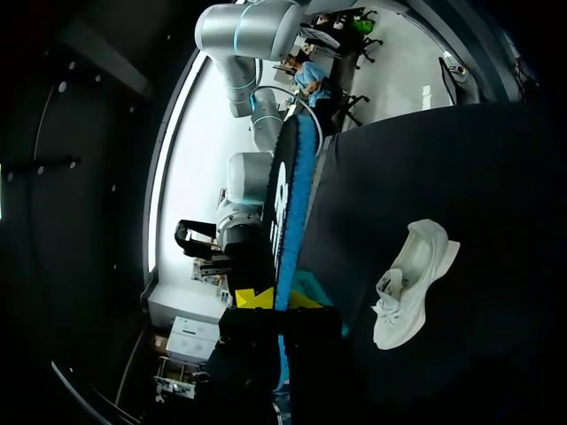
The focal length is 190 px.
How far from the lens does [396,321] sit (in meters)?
0.261

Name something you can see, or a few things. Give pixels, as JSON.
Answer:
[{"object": "insole", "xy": [285, 204]}]

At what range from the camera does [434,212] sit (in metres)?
0.302

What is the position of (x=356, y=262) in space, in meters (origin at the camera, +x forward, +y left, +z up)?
(0.530, -0.228, -0.139)

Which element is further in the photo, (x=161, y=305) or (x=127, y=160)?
(x=161, y=305)

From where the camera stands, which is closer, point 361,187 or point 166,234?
point 361,187

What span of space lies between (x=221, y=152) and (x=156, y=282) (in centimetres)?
300.5

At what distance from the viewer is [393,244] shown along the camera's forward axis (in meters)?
0.406

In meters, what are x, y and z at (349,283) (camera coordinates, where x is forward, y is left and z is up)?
(0.536, -0.212, -0.209)

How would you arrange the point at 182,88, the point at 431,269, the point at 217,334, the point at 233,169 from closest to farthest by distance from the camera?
the point at 431,269 < the point at 233,169 < the point at 182,88 < the point at 217,334

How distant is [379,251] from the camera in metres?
0.448

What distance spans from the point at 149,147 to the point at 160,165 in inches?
14.93

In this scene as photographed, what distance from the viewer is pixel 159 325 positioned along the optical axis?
280.0 centimetres

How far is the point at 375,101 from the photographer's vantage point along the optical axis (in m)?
1.655

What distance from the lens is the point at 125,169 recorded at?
7.139 feet

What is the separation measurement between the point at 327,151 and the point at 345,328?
820 millimetres

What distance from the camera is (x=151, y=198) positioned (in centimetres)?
234.9

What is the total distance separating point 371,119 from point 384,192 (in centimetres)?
176.3
